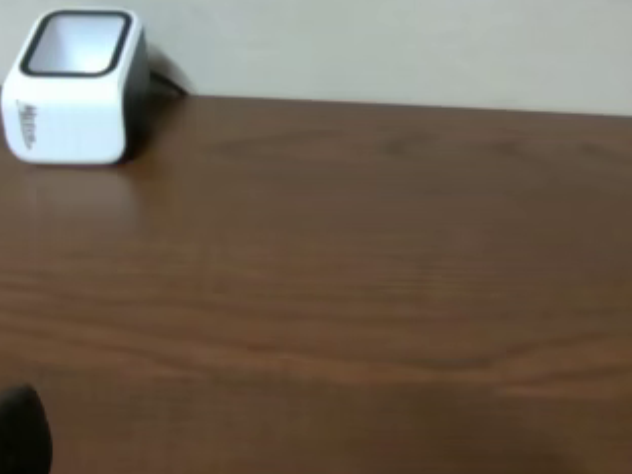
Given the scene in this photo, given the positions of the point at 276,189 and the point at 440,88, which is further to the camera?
the point at 440,88

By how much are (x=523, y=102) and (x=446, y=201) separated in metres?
0.186

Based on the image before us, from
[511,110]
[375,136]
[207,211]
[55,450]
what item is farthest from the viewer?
[511,110]

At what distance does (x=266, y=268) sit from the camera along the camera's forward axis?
39.7 centimetres

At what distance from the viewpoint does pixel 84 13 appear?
531 millimetres

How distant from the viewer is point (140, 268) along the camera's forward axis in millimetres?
399

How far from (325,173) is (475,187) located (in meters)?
0.112

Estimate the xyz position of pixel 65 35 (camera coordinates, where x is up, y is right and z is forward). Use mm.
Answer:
(156, -192, 517)

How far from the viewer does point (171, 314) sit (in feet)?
1.195

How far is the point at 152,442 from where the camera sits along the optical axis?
297mm

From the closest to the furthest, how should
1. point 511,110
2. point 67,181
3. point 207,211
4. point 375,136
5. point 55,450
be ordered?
point 55,450, point 207,211, point 67,181, point 375,136, point 511,110

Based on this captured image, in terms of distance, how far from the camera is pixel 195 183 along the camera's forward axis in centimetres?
48.1

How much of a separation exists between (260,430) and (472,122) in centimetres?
36.1

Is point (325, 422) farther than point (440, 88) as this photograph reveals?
No

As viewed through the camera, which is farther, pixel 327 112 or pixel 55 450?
pixel 327 112

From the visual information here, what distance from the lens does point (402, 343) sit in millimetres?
341

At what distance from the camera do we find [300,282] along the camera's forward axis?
385mm

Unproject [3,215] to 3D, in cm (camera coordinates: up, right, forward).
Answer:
(1.5, -20.5, 45.1)

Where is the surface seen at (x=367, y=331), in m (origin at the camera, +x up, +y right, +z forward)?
(-0.050, 0.028, 0.351)

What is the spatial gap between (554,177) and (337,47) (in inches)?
8.80

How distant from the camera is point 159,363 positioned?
1.102 feet

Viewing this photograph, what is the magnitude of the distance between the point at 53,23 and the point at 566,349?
0.444 m

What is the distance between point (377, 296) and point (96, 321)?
5.99 inches
